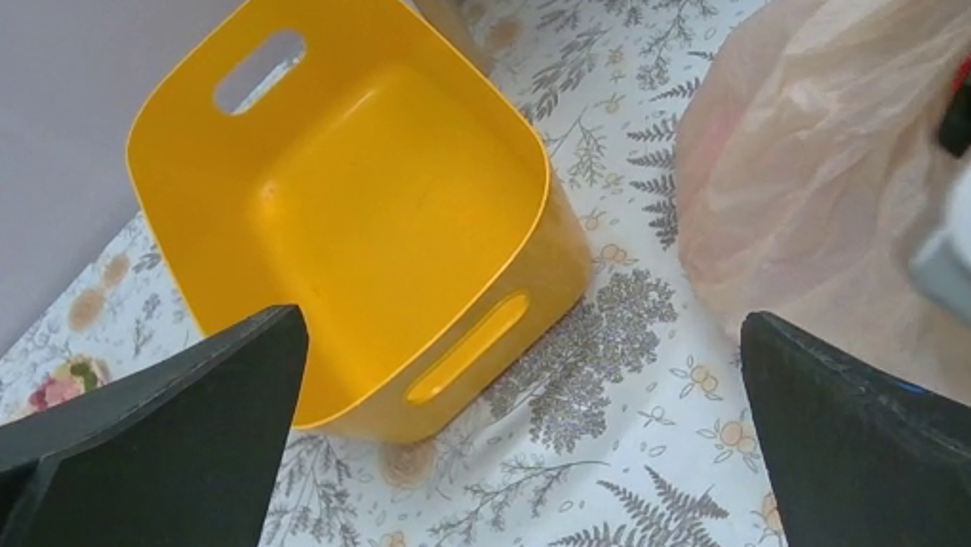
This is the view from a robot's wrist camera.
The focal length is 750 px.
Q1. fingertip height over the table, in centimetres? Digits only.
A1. 28.3

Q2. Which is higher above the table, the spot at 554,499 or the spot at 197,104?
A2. spot at 197,104

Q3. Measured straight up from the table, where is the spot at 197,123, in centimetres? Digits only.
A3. 8.3

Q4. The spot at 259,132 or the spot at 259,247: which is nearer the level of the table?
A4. spot at 259,247

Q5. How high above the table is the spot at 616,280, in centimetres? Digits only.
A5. 0.0

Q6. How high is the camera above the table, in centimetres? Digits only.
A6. 41.4

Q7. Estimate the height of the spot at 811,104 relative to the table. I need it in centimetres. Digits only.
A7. 17.0

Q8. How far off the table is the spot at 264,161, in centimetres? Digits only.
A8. 2.3

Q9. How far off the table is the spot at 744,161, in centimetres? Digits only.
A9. 14.2

